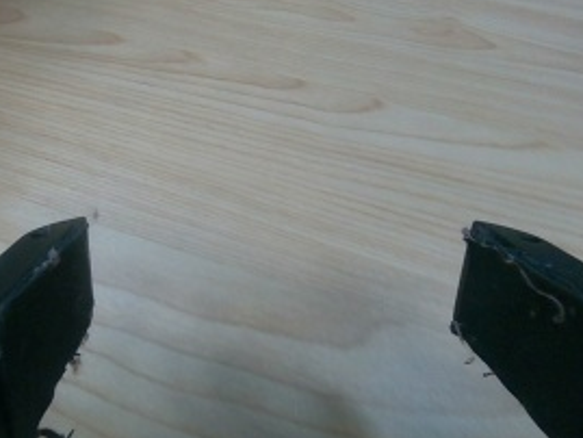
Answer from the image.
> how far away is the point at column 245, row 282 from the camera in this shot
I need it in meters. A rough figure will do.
Depth: 0.14 meters.
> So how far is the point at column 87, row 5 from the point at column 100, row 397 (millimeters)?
Around 185 millimeters, point to point.
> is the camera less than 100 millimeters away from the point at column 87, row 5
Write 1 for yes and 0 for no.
0
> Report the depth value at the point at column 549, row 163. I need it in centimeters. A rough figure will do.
Looks like 20 centimeters.
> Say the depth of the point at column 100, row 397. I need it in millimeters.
About 117 millimeters.
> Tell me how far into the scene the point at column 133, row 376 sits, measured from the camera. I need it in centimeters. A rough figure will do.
It's roughly 12 centimeters from the lens.
